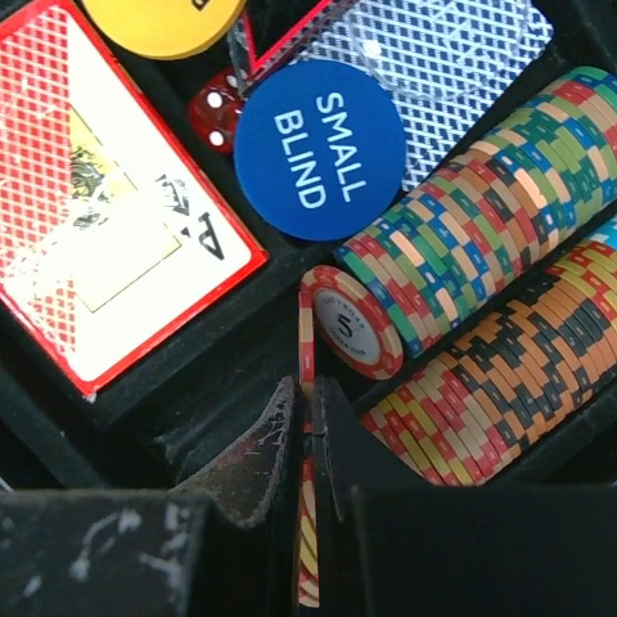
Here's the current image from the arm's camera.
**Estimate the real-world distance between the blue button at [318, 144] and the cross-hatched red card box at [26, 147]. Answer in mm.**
78 millimetres

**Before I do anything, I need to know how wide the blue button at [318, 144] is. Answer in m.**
0.048 metres

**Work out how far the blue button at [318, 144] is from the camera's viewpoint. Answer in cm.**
15.3 centimetres

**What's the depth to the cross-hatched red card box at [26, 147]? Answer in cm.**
14.6 centimetres

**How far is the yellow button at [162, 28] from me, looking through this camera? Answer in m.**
0.141 metres

